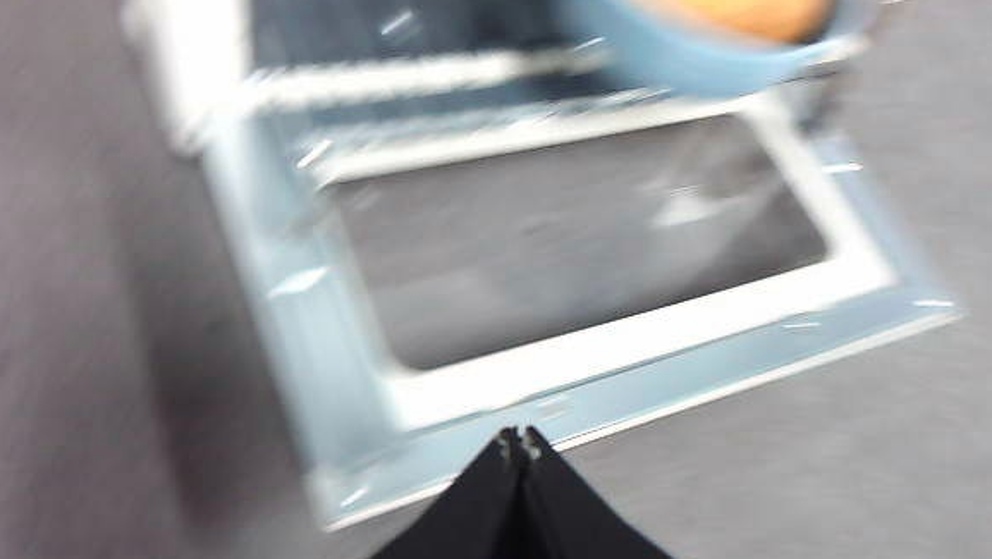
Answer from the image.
- How far is the blue bowl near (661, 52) beyond where the jaws currently end, along the gripper axis? Answer in centimetres. Digits only.
= 21.8
- Vertical misalignment, gripper frame, to the blue bowl: how much and which way? Answer in centimetres. Digits only. Use signs: + is up.
= 5.3
- Figure out whether the blue bowl lies left or right of the hand.
= right
